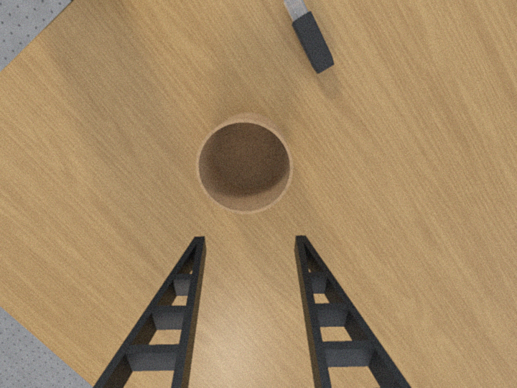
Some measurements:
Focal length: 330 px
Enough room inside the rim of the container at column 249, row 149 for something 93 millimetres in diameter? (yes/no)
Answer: No
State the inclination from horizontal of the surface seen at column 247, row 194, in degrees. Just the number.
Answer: 89
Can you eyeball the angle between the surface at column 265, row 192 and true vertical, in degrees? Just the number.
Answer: 1
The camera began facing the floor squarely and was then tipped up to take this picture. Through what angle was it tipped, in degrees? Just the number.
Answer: 19
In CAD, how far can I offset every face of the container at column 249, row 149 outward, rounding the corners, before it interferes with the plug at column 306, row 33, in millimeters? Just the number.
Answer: 48
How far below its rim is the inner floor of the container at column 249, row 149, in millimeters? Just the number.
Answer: 53
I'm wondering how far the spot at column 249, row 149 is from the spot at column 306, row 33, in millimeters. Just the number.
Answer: 94
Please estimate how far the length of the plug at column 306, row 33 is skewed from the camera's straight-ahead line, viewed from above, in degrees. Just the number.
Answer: 34
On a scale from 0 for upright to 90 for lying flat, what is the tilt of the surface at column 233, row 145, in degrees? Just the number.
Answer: 90
